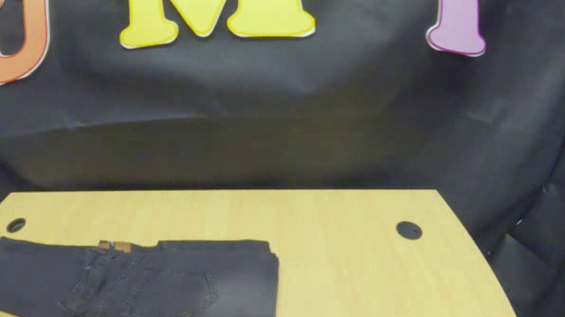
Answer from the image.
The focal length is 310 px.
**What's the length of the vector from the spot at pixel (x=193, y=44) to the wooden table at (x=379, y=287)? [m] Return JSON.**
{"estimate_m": 0.593}

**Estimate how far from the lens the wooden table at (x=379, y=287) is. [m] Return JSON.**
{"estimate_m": 0.440}

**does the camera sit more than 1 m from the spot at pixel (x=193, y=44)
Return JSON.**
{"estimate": false}

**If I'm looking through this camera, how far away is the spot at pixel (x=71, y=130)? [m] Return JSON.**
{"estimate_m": 0.588}

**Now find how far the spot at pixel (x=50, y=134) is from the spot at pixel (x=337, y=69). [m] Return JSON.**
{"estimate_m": 0.668}

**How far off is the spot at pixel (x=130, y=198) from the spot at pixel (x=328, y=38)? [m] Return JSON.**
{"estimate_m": 0.590}

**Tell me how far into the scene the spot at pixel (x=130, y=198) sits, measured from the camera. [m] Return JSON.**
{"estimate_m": 0.649}

